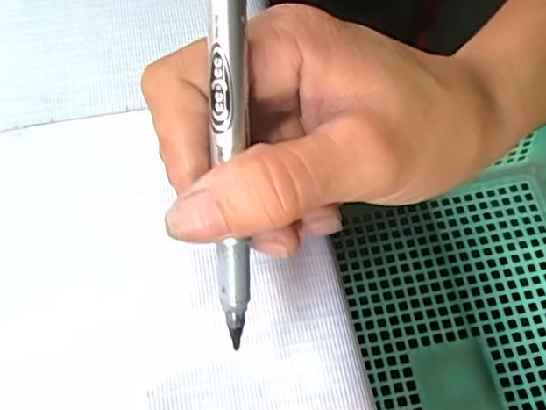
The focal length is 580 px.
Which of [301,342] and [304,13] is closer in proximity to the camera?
[304,13]

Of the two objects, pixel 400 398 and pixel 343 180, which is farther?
pixel 400 398

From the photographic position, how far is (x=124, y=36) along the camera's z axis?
234mm

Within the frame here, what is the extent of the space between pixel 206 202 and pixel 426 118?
6.4cm

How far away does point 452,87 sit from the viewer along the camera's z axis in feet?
0.544

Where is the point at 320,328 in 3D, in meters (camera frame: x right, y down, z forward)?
(0.015, 0.040, 0.194)

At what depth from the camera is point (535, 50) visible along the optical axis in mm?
193

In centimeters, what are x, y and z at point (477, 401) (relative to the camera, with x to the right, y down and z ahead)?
(11.9, 11.3, 35.0)

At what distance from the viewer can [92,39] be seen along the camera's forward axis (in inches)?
9.21

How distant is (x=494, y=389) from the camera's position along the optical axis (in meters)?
0.352

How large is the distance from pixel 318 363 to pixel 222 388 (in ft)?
0.103

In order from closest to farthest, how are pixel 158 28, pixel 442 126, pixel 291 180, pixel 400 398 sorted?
1. pixel 291 180
2. pixel 442 126
3. pixel 158 28
4. pixel 400 398

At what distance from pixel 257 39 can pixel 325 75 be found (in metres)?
0.021

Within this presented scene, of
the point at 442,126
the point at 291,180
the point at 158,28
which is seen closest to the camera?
the point at 291,180

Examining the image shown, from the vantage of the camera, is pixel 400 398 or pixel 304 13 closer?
pixel 304 13

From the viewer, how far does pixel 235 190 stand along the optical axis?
0.140m

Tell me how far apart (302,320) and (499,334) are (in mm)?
215

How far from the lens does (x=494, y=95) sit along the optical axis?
17.8cm

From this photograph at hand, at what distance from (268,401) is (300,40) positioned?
11.0 centimetres

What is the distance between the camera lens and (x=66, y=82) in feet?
0.742

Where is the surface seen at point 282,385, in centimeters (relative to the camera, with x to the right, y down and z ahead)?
(0.3, 5.6, 18.7)

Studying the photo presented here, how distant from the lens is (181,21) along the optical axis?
0.781 feet

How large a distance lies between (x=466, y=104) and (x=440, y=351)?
0.763ft
